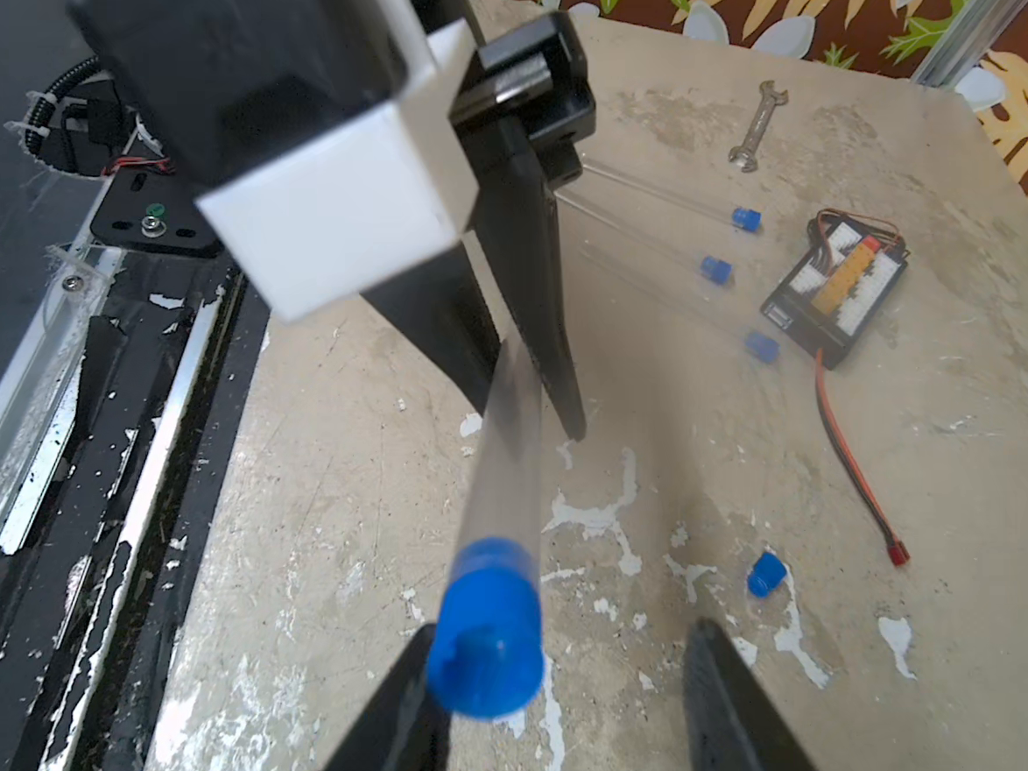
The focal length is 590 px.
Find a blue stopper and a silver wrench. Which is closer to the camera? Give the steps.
Blue stopper: at (484, 652), depth: about 8.1 cm
Silver wrench: at (741, 155), depth: about 54.9 cm
Depths: 8.1 < 54.9
Closer to the camera: blue stopper
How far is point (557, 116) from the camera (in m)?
0.172
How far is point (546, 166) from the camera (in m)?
0.193
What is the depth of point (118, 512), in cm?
28.9
